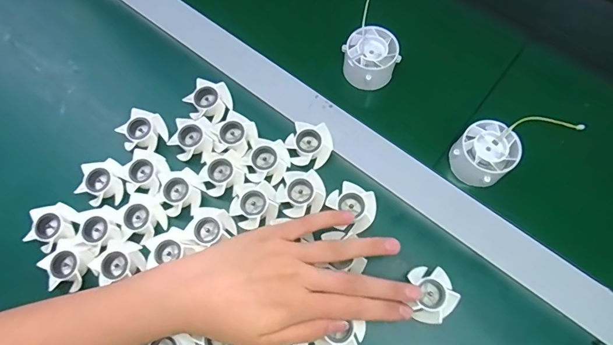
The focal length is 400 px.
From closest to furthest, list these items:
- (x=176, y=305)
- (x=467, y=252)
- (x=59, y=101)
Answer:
(x=176, y=305)
(x=467, y=252)
(x=59, y=101)

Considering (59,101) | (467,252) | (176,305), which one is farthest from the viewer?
(59,101)

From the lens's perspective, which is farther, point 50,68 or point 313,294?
point 50,68

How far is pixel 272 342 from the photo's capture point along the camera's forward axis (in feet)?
0.928

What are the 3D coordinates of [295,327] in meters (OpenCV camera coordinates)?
(-0.008, 0.111, 0.285)

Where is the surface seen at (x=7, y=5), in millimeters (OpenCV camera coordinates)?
(-321, -179, 427)

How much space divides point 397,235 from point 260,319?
139 millimetres

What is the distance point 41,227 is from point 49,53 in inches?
7.29

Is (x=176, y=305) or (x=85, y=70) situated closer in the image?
(x=176, y=305)

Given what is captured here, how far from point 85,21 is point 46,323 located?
292mm

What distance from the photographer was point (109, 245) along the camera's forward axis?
335 mm

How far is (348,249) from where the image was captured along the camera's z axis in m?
0.304

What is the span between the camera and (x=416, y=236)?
13.61 inches

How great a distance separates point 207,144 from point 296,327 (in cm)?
17.7

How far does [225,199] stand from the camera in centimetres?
35.4

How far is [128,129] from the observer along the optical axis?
36.9 centimetres

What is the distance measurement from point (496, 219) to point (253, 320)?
25.2 cm

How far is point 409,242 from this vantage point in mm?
345

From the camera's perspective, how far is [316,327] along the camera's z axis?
289 millimetres

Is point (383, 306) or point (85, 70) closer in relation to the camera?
point (383, 306)

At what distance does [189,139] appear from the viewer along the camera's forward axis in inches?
14.50

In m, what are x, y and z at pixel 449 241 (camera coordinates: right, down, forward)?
(0.122, 0.059, 0.340)
